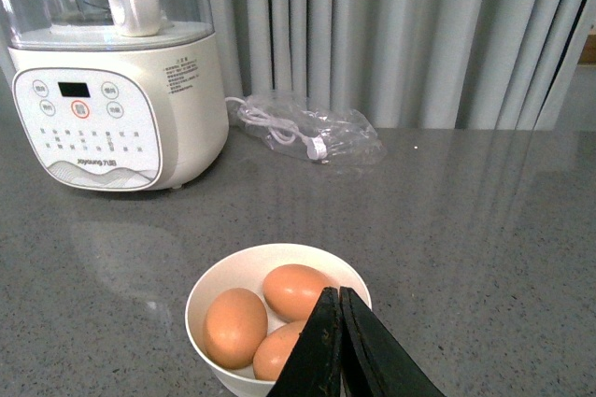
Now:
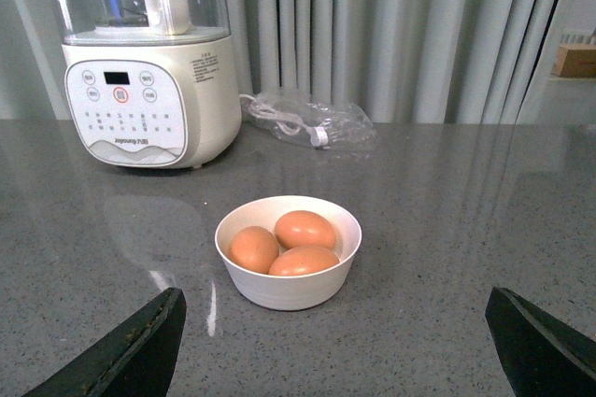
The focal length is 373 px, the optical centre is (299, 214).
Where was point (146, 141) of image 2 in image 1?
[113, 162]
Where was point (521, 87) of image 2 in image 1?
[542, 89]
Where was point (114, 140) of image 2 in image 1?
[76, 161]
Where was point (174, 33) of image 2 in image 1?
[143, 34]
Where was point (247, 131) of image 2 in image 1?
[236, 136]
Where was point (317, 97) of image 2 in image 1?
[314, 100]
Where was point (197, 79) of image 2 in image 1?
[172, 90]
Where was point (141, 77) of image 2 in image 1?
[103, 88]
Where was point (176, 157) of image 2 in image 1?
[150, 180]
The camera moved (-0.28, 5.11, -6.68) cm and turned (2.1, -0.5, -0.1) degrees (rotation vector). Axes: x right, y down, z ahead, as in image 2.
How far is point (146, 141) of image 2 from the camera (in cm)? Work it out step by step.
Match in image 1: (113, 162)
Lens distortion: small
Corrected for the turn = (113, 162) rotated by (-2.1, 0.5, 0.1) degrees = (118, 176)
Disparity in y = 176 - 141 = 35 px
Pixels from centre = 176 - 214 = -38 px
Depth = (focal length · move down - pixels from centre · move ahead) / disparity = (373 · 5.11 - (-38) · (-6.68)) / 35 = (1906.03 - 253.84) / 35 = 1652.19 / 35 = 47.2 cm
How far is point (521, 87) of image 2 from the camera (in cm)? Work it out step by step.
Match in image 1: (542, 89)
Lens distortion: small
Corrected for the turn = (542, 89) rotated by (-2.1, 0.5, 0.1) degrees = (544, 104)
Disparity in x = 544 - 521 = 23 px
Pixels from centre = 544 - 299 = 245 px
Depth = (focal length · move right - pixels from centre · move ahead) / disparity = (373 · (-0.28) - 245 · (-6.68)) / 23 = (-104.44 - (-1636.6)) / 23 = 1532.16 / 23 = 66.6 cm
